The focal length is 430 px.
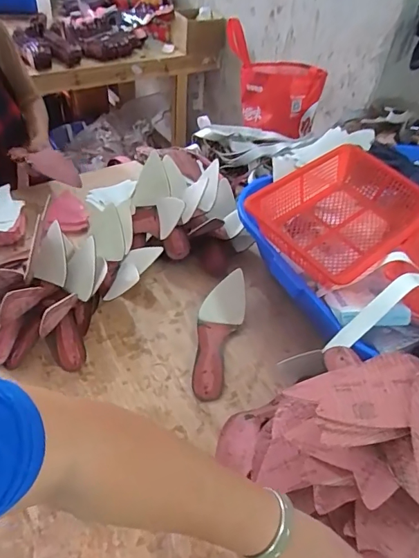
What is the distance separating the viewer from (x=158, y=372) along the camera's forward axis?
2.524 feet

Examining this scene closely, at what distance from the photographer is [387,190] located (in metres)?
0.87

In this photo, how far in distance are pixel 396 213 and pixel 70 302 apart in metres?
0.65

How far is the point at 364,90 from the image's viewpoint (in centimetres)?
138.6

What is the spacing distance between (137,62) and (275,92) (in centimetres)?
98.5

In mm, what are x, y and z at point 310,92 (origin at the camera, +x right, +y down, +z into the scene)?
(292, -537, 1246)

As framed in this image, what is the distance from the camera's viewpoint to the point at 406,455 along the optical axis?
1.565 feet

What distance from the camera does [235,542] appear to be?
37.4 centimetres

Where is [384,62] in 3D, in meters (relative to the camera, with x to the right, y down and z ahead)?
(0.524, -0.651, 1.299)

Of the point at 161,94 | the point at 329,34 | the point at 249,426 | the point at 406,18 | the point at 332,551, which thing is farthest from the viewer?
the point at 161,94

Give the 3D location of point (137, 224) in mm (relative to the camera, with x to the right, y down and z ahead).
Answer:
(-158, -120, 953)

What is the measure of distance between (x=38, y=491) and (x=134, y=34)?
91.35 inches

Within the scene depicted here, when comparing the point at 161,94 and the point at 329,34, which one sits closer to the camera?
the point at 329,34

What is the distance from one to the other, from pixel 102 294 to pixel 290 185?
16.37 inches

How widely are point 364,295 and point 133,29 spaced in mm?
2012

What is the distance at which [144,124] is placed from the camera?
253.1 centimetres

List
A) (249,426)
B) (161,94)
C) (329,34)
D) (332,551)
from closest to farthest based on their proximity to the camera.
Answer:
(332,551)
(249,426)
(329,34)
(161,94)

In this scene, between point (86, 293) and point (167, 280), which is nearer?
point (86, 293)

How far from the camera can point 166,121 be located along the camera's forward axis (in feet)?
9.17

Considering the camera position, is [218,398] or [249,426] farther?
[218,398]

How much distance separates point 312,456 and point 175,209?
0.52 metres

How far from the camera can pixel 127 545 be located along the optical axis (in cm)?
58.1

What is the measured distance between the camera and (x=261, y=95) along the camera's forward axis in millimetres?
1256
